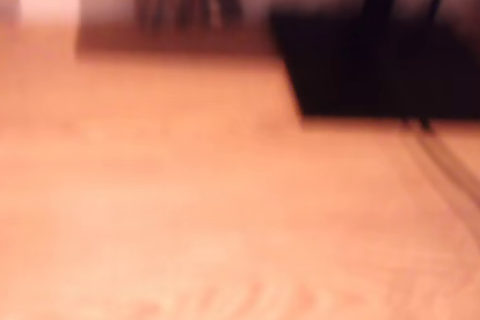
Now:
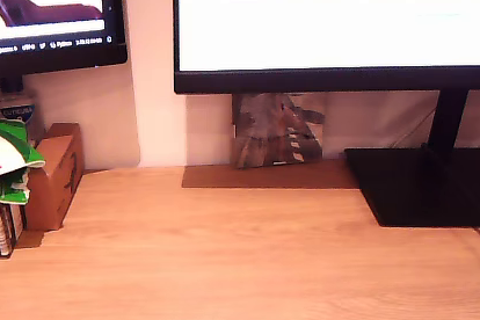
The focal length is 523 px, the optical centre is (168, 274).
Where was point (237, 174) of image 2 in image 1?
[143, 39]
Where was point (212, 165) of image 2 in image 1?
[113, 24]
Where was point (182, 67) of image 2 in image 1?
out of view
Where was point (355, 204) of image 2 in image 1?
[277, 88]
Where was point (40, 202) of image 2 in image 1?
out of view
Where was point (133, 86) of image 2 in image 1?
out of view
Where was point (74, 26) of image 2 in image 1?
out of view
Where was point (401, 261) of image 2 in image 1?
[321, 177]
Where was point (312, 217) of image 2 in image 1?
[228, 111]
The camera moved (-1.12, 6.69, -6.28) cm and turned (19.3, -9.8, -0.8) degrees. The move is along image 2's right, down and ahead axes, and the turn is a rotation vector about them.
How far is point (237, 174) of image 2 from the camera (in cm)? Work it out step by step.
In image 1: (143, 39)
Lens distortion: small
With the camera's turn undone = (143, 39) rotated by (-19.3, 9.8, 0.8) degrees = (234, 229)
Shift in y = 229 - 174 = 55 px
Pixels from centre = 229 - 274 = -45 px
Depth = (focal length * move down - pixels from centre * move ahead) / shift = (523 * 6.69 - (-45) * (-6.28)) / 55 = (3498.87 - 282.6) / 55 = 3216.27 / 55 = 58.5 cm
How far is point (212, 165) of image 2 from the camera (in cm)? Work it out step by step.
In image 1: (113, 24)
Lens distortion: small
With the camera's turn undone = (113, 24) rotated by (-19.3, 9.8, 0.8) degrees = (206, 217)
Shift in y = 217 - 165 = 52 px
Pixels from centre = 217 - 274 = -57 px
Depth = (focal length * move down - pixels from centre * move ahead) / shift = (523 * 6.69 - (-57) * (-6.28)) / 52 = (3498.87 - 357.96) / 52 = 3140.91 / 52 = 60.4 cm
